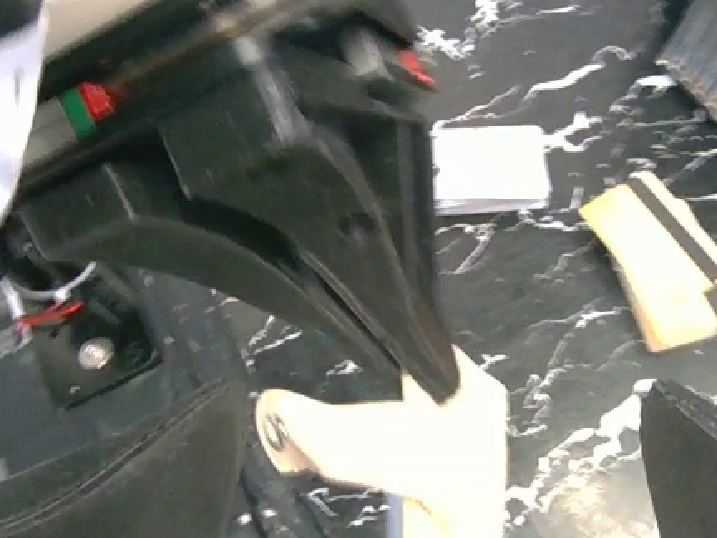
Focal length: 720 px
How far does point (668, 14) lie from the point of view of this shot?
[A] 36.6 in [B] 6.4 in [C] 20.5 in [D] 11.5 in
[C]
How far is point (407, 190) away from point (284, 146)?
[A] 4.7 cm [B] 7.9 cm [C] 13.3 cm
[B]
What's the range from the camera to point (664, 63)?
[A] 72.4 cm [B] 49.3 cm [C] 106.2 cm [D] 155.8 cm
[B]
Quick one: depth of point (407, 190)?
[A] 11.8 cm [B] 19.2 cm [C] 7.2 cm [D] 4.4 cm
[B]
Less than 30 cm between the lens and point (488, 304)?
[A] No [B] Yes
[A]
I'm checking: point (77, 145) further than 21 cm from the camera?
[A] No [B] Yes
[A]
